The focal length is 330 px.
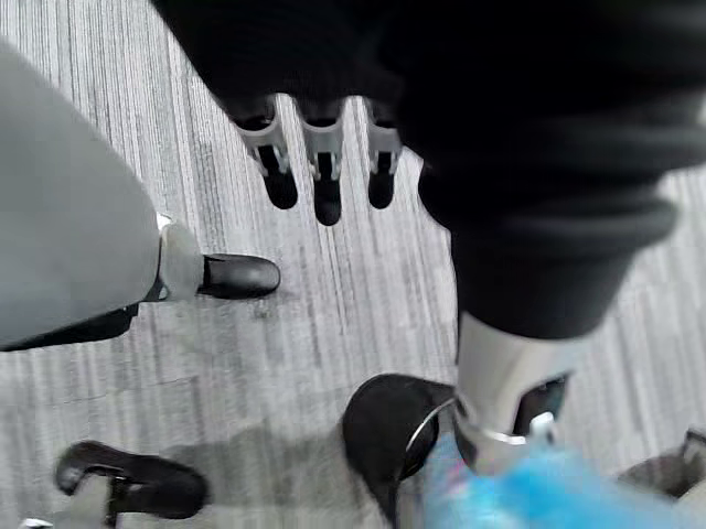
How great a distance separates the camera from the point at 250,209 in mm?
568

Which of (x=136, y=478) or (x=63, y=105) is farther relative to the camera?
(x=136, y=478)

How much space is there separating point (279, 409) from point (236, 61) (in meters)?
0.560

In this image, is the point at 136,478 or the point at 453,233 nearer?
the point at 453,233

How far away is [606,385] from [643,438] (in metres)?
0.178

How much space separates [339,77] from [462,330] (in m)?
0.059

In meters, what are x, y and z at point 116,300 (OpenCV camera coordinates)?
(-0.139, 0.014, 0.188)

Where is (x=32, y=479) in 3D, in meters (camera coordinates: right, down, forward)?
(-0.442, 0.273, 0.437)

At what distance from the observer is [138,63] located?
543 mm

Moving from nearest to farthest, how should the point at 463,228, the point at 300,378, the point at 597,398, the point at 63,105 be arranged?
the point at 463,228
the point at 63,105
the point at 300,378
the point at 597,398

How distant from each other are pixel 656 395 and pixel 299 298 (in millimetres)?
937

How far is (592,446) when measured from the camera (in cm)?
75.1

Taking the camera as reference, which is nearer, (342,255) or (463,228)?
(463,228)

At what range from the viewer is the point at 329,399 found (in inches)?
22.65

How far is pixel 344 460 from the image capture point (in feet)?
1.880

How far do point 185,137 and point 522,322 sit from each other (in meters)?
0.629

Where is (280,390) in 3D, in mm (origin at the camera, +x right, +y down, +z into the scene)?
(-138, 191, 552)

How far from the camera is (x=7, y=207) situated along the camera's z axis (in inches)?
3.97

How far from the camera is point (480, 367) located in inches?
3.04

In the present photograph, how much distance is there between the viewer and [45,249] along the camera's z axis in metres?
0.121

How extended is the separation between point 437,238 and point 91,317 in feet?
1.930

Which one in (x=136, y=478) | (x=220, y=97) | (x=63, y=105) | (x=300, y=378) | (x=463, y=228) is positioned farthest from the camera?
(x=300, y=378)

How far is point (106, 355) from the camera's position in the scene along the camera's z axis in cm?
48.3
